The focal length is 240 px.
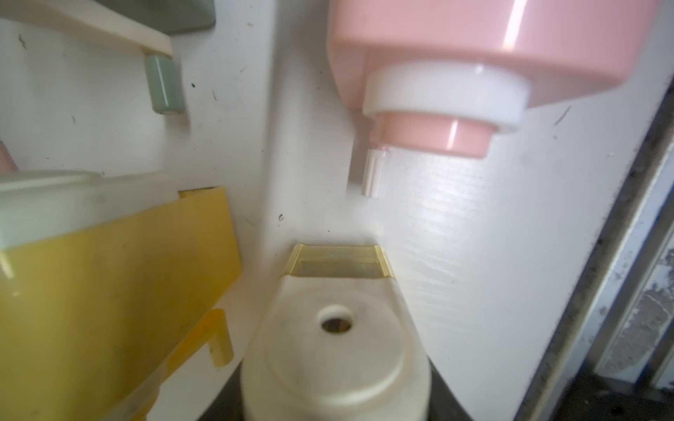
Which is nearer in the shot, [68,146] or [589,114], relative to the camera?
[589,114]

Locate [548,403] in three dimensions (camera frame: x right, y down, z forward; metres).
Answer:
(0.123, 0.105, 0.135)

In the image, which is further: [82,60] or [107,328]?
[82,60]

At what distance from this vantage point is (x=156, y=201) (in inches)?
3.18

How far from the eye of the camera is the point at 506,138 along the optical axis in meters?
0.107

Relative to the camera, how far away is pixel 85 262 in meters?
0.061

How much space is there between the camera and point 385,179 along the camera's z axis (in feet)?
0.379

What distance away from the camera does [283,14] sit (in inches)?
4.07

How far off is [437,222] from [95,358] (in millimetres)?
132

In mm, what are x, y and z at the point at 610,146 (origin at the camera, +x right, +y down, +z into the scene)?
(123, -27, 105)

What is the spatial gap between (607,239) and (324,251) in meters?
0.140

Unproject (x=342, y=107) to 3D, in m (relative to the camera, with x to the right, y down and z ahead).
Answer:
(0.003, -0.045, 0.110)

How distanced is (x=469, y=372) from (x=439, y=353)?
0.021m

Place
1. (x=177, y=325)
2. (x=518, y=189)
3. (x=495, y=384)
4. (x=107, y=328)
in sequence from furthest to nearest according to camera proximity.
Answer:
(x=495, y=384)
(x=518, y=189)
(x=177, y=325)
(x=107, y=328)

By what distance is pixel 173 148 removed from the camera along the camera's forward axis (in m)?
0.121

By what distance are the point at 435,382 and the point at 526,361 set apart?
0.360ft

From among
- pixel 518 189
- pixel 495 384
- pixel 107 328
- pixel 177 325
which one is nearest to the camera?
pixel 107 328

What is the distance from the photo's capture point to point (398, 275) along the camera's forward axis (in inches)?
4.96

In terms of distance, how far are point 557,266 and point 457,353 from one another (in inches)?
2.68

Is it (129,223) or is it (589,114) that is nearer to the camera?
(129,223)

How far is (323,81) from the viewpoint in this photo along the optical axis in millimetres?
108

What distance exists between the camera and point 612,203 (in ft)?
0.363

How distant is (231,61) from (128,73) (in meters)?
0.053
